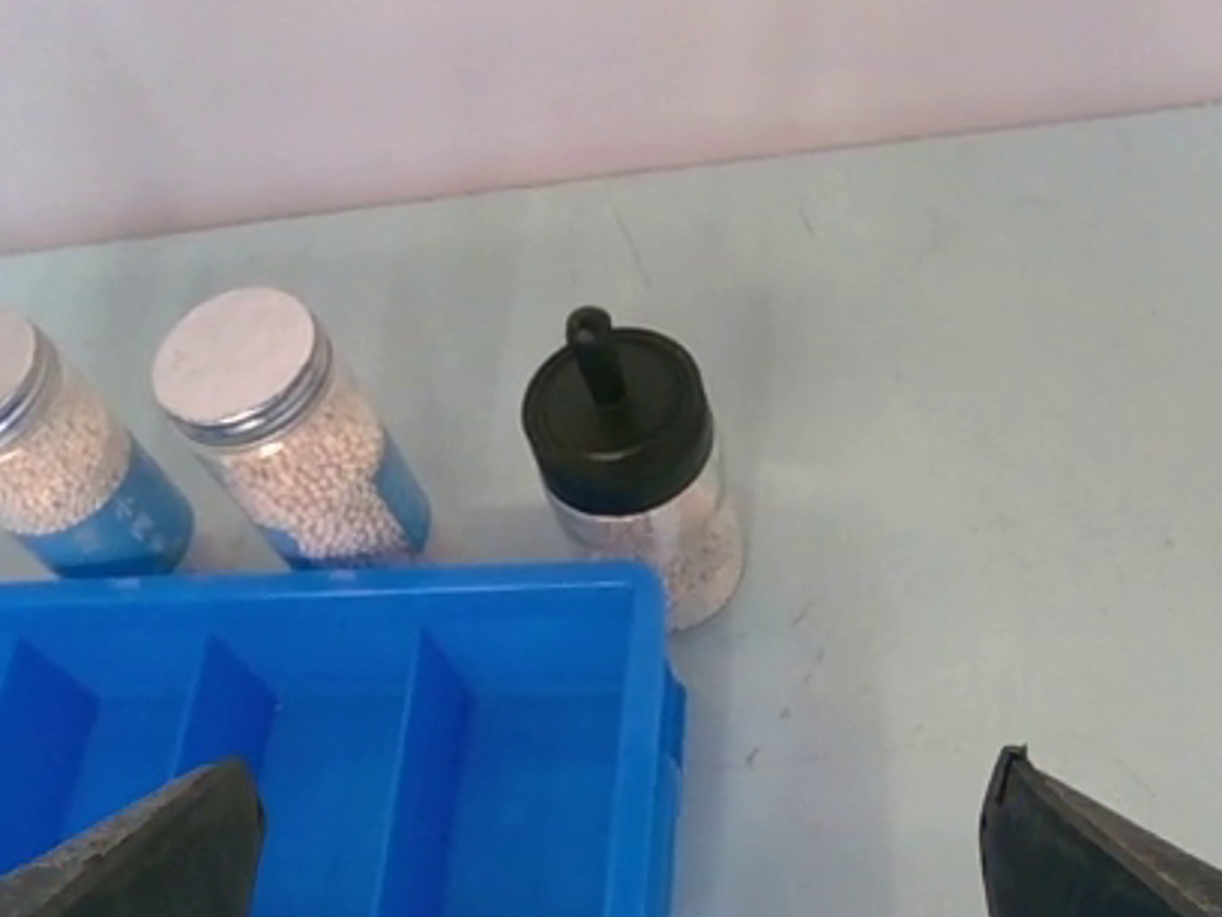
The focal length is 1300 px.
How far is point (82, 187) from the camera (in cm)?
65.9
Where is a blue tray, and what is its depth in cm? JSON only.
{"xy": [435, 699], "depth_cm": 46.5}
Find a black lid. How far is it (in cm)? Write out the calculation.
Pixel: (612, 406)
Edges: (576, 507), (661, 335)
Apparent size = √((661 - 576)² + (507 - 335)²) = 192 px
Physical size ≈ 6.3 cm
Depth = focal length · physical size / apparent size = 1300 · 6.3 / 192 = 42.7 cm
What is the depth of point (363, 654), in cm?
48.0
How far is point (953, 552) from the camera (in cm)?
49.7
